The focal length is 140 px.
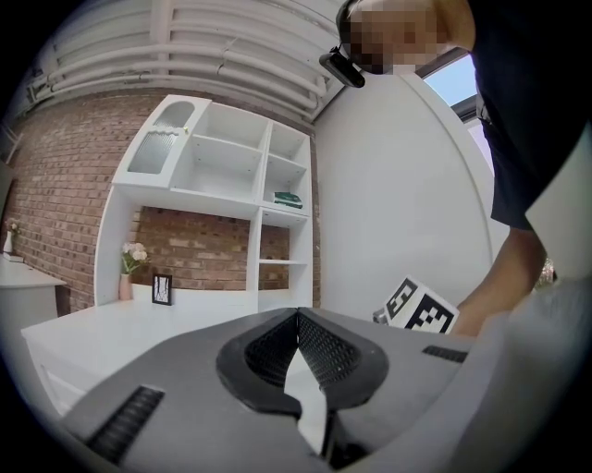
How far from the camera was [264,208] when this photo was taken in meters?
0.651

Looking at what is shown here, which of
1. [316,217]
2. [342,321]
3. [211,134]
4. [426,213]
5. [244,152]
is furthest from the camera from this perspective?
[316,217]

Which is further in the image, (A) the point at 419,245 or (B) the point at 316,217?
(B) the point at 316,217

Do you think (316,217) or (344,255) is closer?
(344,255)

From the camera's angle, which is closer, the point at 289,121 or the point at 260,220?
the point at 260,220

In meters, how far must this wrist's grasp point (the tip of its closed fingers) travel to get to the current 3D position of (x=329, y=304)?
1.034

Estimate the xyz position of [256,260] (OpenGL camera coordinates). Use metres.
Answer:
(-0.180, -0.108, -0.594)

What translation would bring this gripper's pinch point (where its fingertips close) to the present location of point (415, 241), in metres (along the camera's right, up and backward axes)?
(0.567, 0.029, -0.451)

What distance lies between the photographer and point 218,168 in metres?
0.782

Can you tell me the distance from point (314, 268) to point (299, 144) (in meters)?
0.996

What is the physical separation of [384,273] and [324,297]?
538 millimetres

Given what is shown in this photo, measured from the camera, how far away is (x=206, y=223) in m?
0.766

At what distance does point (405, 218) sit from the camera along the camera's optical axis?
24.04 inches

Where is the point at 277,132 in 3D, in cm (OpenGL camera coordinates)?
(-14.7, 74.1, -85.0)

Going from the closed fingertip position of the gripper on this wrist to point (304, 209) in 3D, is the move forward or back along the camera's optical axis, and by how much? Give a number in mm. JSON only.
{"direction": "forward", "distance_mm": 682}

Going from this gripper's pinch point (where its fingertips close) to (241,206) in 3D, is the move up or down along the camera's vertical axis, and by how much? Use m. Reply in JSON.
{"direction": "up", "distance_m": 0.200}

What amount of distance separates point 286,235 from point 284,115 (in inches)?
53.38

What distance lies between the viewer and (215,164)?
0.749 m

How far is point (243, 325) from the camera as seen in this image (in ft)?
0.253

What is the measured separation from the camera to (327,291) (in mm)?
1037

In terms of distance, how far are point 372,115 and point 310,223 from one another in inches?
37.68

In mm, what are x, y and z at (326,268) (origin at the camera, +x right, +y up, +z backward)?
(227, -256, -1090)

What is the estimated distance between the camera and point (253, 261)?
623 mm

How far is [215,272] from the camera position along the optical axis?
0.750m

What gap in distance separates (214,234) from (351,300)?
97.6 cm

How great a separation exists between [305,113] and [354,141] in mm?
728

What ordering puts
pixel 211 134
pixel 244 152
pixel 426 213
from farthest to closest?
pixel 211 134
pixel 244 152
pixel 426 213
